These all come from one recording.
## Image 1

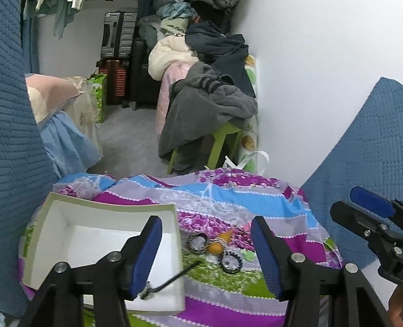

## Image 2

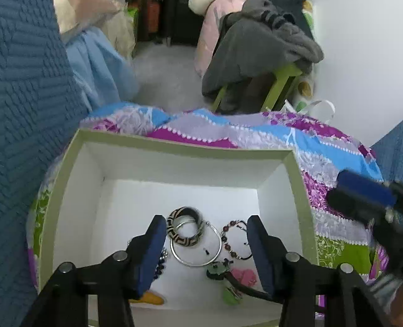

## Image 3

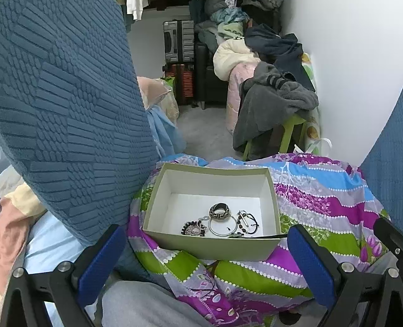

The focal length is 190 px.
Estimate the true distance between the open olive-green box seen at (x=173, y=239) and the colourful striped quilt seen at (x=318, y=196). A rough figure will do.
425 millimeters
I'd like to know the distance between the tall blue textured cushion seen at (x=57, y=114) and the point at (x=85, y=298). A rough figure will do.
217 millimeters
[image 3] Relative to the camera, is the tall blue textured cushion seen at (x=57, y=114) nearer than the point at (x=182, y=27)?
yep
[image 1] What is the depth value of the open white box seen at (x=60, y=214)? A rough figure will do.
300 millimeters
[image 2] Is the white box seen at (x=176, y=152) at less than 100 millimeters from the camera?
nope
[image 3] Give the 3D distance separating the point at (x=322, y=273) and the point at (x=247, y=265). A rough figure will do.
333 millimeters
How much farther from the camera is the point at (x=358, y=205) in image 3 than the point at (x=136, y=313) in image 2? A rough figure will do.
265 millimeters
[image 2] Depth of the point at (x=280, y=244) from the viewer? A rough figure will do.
83 millimeters
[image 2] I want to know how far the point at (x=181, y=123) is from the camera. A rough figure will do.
320 millimeters
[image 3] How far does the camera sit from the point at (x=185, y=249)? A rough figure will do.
331 millimeters
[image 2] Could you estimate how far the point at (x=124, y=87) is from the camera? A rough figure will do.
448 millimeters
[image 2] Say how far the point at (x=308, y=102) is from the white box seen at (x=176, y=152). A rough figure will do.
800 millimeters
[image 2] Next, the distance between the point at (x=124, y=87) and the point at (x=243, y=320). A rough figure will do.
524 millimeters
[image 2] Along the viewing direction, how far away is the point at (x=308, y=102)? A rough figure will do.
748 millimeters
